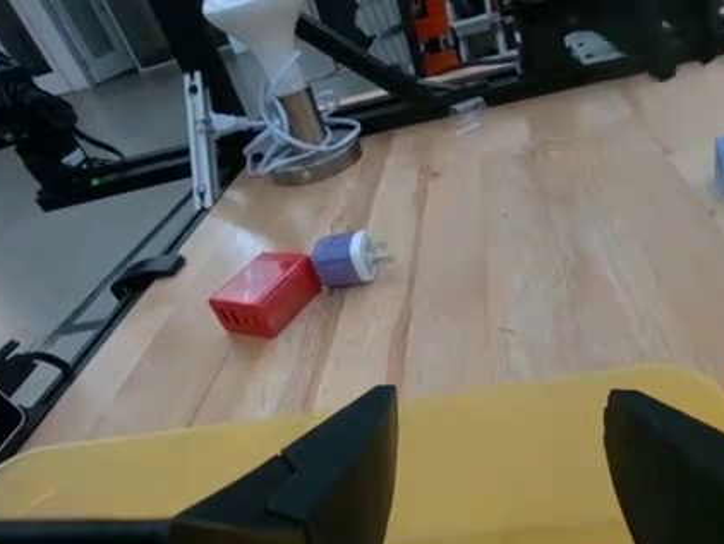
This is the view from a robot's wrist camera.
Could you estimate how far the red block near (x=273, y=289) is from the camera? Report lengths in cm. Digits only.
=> 34.0
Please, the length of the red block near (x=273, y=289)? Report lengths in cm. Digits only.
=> 6.8
